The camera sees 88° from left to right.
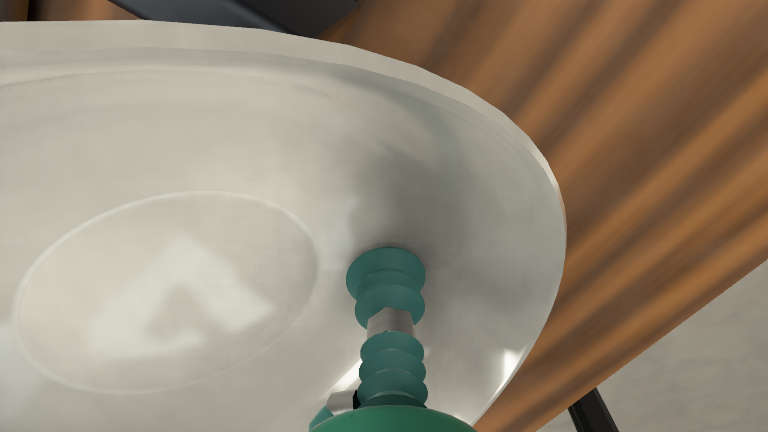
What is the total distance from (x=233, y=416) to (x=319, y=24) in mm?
124

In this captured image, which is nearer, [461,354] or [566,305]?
[461,354]

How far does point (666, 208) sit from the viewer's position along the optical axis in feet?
0.921

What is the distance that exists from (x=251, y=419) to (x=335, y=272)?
0.203ft

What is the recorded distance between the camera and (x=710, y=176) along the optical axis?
268 mm

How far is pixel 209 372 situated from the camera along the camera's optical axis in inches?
4.88

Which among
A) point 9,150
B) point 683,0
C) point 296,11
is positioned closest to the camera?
point 9,150

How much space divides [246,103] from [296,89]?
11 mm

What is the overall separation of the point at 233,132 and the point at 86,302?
54mm

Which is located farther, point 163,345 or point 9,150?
point 163,345

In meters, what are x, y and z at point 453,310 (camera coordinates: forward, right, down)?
(0.124, 0.022, 0.030)

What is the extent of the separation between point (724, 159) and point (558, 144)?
112 mm

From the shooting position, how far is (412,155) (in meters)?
0.086

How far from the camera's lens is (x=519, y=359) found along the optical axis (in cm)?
11.3

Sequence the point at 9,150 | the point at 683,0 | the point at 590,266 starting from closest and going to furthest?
the point at 9,150 < the point at 683,0 < the point at 590,266

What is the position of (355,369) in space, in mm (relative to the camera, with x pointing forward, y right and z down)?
(143, -10, 55)

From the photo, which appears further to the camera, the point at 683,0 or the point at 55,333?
the point at 683,0

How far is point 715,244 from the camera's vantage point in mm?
296

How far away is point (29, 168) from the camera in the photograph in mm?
63

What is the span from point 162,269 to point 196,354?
3.6cm

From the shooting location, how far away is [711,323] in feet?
4.955

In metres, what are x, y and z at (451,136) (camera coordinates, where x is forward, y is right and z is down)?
(0.062, 0.011, -0.012)

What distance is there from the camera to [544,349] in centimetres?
35.5
